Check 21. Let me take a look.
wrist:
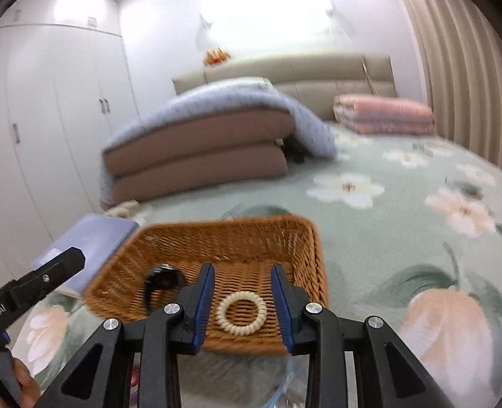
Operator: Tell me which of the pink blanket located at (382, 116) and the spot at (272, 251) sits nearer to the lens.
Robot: Between the spot at (272, 251) and the pink blanket located at (382, 116), the nearer to the camera turns out to be the spot at (272, 251).
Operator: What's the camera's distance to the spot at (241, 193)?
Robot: In camera coordinates, the spot at (241, 193) has a depth of 548 millimeters.
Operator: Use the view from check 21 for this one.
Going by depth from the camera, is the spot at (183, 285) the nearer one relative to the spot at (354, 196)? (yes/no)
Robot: Yes
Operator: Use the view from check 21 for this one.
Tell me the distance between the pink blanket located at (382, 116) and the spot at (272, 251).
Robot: The distance from the pink blanket located at (382, 116) to the spot at (272, 251) is 1111 millimeters.
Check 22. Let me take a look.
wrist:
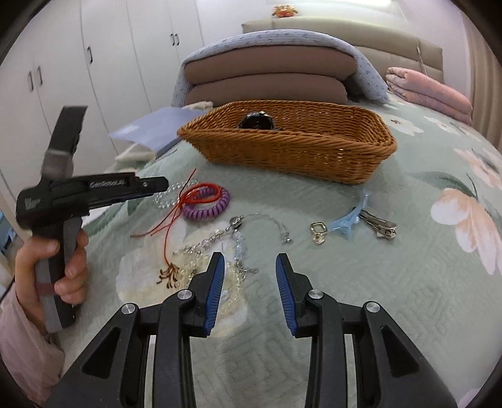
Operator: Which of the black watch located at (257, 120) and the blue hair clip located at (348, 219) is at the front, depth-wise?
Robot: Comparing the black watch located at (257, 120) and the blue hair clip located at (348, 219), the smaller distance from the camera belongs to the blue hair clip.
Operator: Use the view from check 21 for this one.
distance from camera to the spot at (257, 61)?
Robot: The range from the camera to the spot at (257, 61) is 1357 millimeters.
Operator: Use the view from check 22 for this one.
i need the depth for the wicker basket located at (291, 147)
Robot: The distance from the camera to the wicker basket located at (291, 147) is 192 millimeters.
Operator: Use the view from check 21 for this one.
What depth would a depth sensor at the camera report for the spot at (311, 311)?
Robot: Looking through the camera, the spot at (311, 311) is about 76 millimeters away.
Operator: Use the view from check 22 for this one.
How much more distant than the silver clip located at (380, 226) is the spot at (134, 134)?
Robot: Behind the silver clip located at (380, 226), at a greater camera distance, sits the spot at (134, 134), by 217 millimeters.
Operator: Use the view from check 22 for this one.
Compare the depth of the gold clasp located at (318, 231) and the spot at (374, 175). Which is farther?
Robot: As for the gold clasp located at (318, 231) and the spot at (374, 175), the farther away is the spot at (374, 175).
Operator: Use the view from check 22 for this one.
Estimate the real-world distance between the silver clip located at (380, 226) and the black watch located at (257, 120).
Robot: distance from the silver clip located at (380, 226) to the black watch located at (257, 120) is roughly 218 millimeters
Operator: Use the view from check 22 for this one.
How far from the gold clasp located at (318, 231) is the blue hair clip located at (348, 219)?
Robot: The real-world distance between the blue hair clip located at (348, 219) and the gold clasp located at (318, 231) is approximately 30 millimeters.
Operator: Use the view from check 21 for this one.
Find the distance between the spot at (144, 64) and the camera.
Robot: Relative to the camera, the spot at (144, 64) sits at a depth of 1514 millimeters.
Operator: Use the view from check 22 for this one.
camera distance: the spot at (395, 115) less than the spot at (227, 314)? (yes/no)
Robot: No
